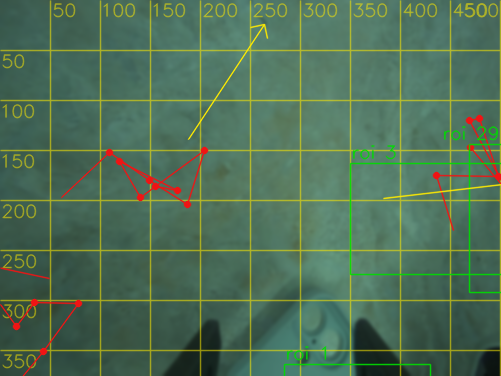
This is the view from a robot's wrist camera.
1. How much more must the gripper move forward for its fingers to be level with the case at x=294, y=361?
0.8 inches
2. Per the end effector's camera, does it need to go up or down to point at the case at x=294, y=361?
down
